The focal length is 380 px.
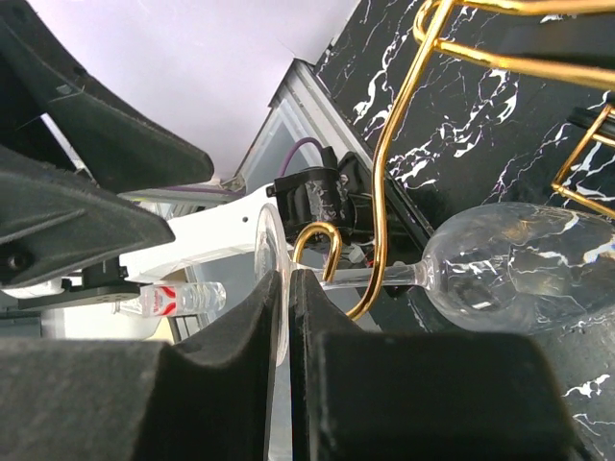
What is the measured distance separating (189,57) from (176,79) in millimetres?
39

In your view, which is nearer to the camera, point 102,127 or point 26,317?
point 102,127

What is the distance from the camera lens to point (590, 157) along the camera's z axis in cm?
30.8

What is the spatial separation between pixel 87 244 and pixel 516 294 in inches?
7.35

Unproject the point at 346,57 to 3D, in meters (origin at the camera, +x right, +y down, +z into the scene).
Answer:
(0.054, -0.250, 0.531)

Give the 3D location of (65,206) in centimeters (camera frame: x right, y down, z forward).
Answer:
(-9.7, -1.1, 14.9)

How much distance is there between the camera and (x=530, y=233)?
0.554 feet

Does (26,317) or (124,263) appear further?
(26,317)

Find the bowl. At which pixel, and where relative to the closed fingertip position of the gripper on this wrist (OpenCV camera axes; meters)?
(519, 264), offset (0.100, -0.003, 0.014)

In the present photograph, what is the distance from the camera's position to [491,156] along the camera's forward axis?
0.371 meters

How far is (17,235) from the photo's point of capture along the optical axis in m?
0.152

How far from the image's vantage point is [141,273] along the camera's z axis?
1.362ft

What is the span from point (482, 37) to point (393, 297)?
0.968ft

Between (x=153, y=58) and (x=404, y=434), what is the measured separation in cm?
59.7

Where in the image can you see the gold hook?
(317, 239)

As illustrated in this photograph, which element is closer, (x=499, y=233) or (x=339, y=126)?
(x=499, y=233)

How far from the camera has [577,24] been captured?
0.089m

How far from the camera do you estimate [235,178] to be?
2.469 ft

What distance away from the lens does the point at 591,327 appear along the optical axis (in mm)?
304
